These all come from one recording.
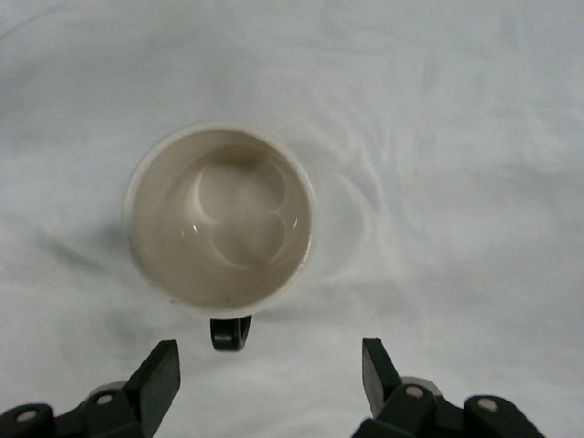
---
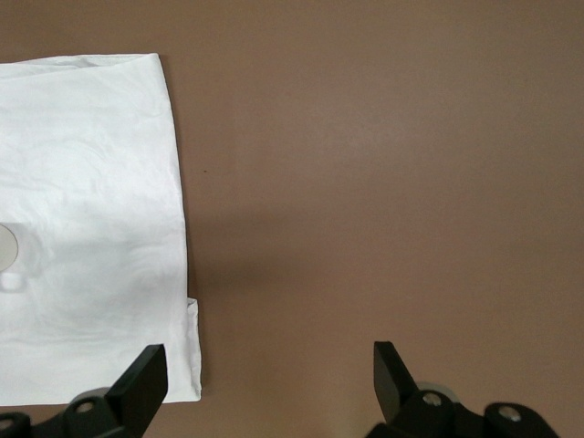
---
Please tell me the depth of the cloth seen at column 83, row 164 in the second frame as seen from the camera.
586 millimeters

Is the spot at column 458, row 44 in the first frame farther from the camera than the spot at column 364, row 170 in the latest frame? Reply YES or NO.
NO

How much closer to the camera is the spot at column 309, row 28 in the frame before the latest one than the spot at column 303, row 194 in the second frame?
359 millimeters

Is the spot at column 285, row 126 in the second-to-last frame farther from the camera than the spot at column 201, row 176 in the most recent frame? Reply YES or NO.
NO

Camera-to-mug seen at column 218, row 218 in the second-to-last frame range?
244 millimeters

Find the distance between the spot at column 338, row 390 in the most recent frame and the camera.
644 millimeters

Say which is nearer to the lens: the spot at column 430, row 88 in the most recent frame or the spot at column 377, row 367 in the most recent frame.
the spot at column 377, row 367 in the most recent frame

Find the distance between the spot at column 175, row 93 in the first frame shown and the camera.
242 millimeters

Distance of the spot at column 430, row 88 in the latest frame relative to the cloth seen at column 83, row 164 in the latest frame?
582 millimeters

